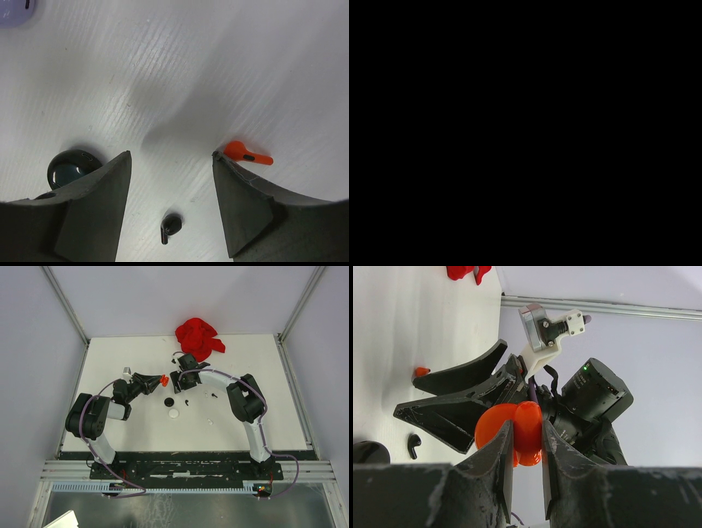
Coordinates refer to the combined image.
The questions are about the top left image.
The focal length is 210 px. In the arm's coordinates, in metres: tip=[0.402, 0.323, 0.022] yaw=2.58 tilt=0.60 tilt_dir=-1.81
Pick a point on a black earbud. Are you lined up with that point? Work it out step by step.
Black earbud: pixel (170, 226)
Spot straight below the gripper: (174, 151)
Offset right in the picture ≈ -0.003 m
Offset up in the picture ≈ -0.065 m
Picture right, in the arm's axes = (cos(yaw), sin(yaw)) = (cos(2.58), sin(2.58)) = (-0.846, 0.533)
Picture up, in the arm's axes = (-sin(yaw), cos(yaw)) = (-0.533, -0.846)
Move = offset right · picture right + offset up · picture up = -0.003 · (-0.846, 0.533) + (-0.065) · (-0.533, -0.846) = (0.037, 0.053) m
New position = tip + move = (0.402, 0.323) + (0.037, 0.053) = (0.439, 0.376) m
Distance to move = √(0.037² + 0.053²) = 0.065 m
Lined up (within 0.02 m)? 0.065 ≥ 0.02, so no
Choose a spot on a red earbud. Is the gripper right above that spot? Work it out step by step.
Red earbud: pixel (248, 154)
Spot straight below the gripper: (174, 151)
Offset right in the picture ≈ 0.051 m
Offset up in the picture ≈ 0.004 m
Picture right, in the arm's axes = (cos(yaw), sin(yaw)) = (cos(2.58), sin(2.58)) = (-0.846, 0.533)
Picture up, in the arm's axes = (-sin(yaw), cos(yaw)) = (-0.533, -0.846)
Move = offset right · picture right + offset up · picture up = 0.051 · (-0.846, 0.533) + 0.004 · (-0.533, -0.846) = (-0.045, 0.024) m
New position = tip + move = (0.402, 0.323) + (-0.045, 0.024) = (0.357, 0.347) m
Distance to move = √((-0.045)² + 0.024²) = 0.051 m
Lined up (within 0.02 m)? 0.051 ≥ 0.02, so no
